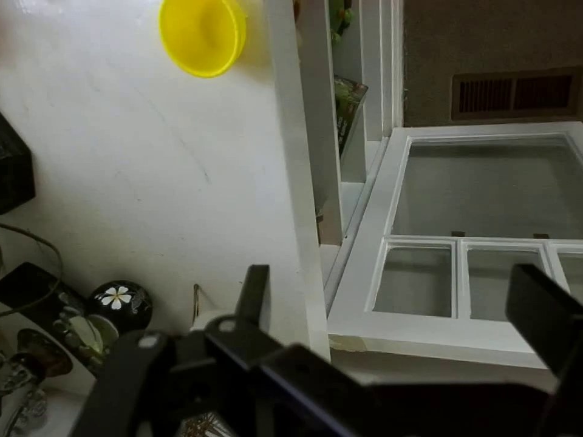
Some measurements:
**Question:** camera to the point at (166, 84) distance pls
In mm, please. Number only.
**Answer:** 365

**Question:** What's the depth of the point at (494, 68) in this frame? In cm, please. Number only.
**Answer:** 122.7

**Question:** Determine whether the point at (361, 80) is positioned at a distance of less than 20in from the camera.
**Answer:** Nope

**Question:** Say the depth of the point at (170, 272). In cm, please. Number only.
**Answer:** 47.8

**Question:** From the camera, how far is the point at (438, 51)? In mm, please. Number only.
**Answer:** 1240

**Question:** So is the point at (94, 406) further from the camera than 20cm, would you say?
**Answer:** Nope

